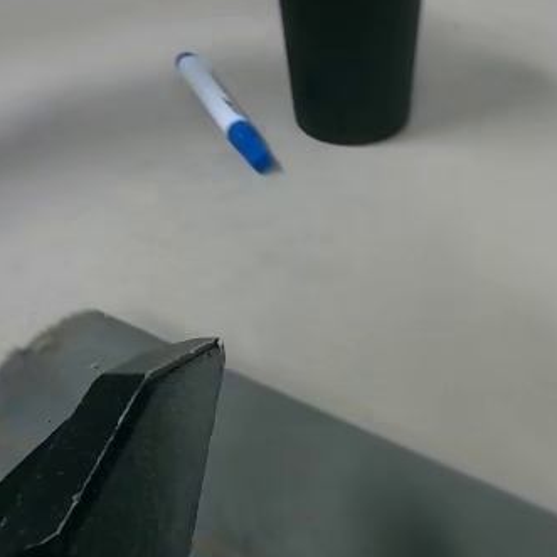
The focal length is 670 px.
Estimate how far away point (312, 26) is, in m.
0.279
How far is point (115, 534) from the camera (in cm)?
6.6
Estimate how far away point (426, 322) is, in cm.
22.6
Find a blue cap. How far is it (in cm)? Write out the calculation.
Location: (244, 137)
Edges: (232, 124), (271, 167)
Span in the image = √((271 - 232)² + (167 - 124)²) = 58 px
Real span ≈ 2.6 cm
Distance from the camera = focal length · real span / span in the image = 670 · 2.6 / 58 = 30.0 cm
